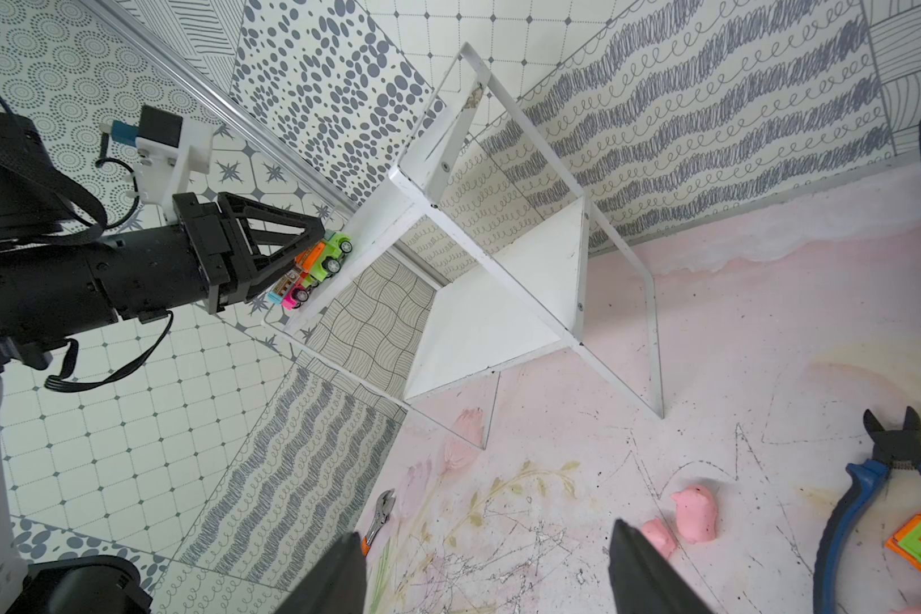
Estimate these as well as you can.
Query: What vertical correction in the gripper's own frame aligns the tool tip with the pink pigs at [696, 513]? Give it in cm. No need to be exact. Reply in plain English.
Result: It's 19 centimetres down in the gripper's frame.
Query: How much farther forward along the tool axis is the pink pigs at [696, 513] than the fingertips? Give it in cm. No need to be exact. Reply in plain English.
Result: About 17 centimetres, forward only.
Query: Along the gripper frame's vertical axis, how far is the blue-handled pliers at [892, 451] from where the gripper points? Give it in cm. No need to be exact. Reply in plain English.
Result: Shift 10 centimetres down.
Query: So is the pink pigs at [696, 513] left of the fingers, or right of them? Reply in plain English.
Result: I'm going with right.
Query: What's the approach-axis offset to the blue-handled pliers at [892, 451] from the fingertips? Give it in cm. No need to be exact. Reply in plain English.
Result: Roughly 14 centimetres.
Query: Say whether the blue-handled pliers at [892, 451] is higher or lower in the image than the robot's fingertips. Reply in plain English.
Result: The blue-handled pliers at [892, 451] is higher in the image.
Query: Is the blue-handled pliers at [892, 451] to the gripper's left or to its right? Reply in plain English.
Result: From what I can see, right.
